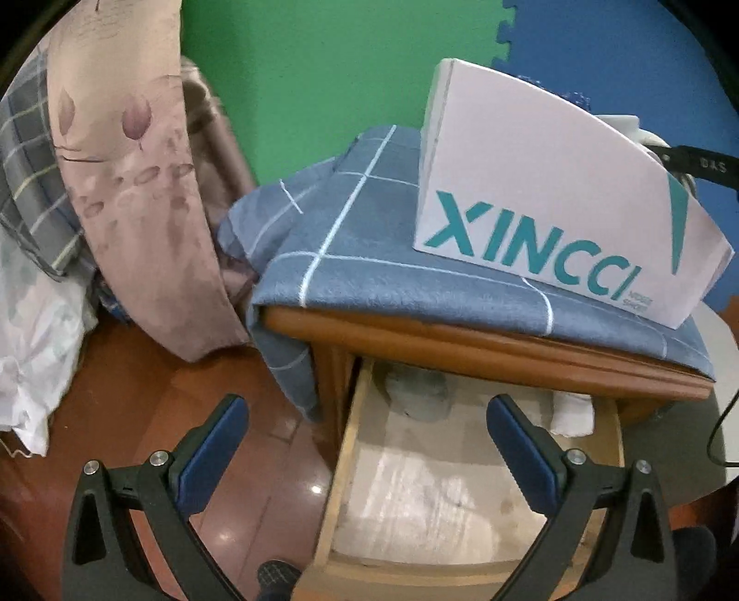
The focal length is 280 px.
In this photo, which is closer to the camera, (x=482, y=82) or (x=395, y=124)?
(x=482, y=82)

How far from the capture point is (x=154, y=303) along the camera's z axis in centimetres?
45.2

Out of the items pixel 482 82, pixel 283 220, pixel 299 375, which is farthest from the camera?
pixel 283 220

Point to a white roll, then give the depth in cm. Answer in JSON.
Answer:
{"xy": [572, 414], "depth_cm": 29.6}

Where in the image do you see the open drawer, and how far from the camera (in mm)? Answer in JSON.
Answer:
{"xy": [343, 462], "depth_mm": 229}

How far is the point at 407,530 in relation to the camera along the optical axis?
9.55 inches

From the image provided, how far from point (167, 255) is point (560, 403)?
0.692 metres

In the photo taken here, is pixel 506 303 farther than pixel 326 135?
No

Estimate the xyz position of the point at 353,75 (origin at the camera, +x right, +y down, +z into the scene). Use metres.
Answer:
(-0.025, -0.416, 0.366)

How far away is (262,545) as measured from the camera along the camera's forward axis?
38.5 centimetres

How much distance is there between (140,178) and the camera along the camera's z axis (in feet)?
1.107

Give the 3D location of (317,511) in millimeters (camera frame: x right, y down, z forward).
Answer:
(-98, 379, 447)

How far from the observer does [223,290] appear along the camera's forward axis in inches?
19.24

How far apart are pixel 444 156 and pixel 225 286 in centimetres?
47.9

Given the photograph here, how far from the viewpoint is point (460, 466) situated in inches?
11.55

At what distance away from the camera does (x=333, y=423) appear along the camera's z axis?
14.50 inches

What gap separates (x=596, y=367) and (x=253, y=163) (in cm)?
63.8

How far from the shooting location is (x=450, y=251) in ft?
0.544

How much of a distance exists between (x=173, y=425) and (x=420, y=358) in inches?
25.19
